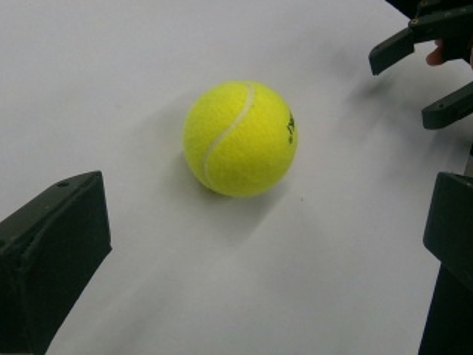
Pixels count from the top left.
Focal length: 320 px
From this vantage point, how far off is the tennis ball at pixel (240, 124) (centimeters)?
The tennis ball at pixel (240, 124) sits about 15.8 cm away.
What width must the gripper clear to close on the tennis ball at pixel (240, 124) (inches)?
Just about 2.4 in.
